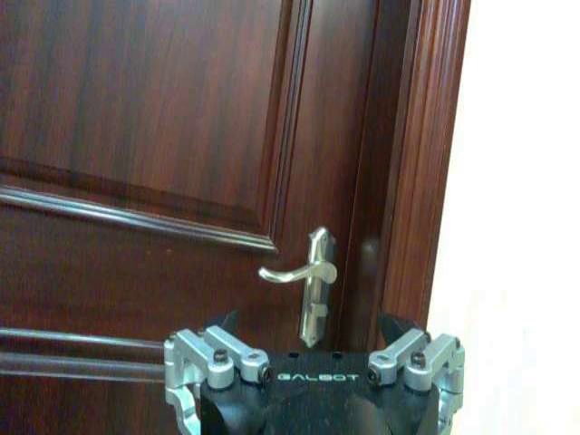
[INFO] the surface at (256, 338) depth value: 47.8 cm
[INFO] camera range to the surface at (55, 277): 40.6 cm
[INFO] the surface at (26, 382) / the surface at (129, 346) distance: 13.2 cm
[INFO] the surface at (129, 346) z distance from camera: 43.3 cm
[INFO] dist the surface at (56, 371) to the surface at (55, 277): 10.0 cm
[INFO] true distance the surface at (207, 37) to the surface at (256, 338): 35.9 cm
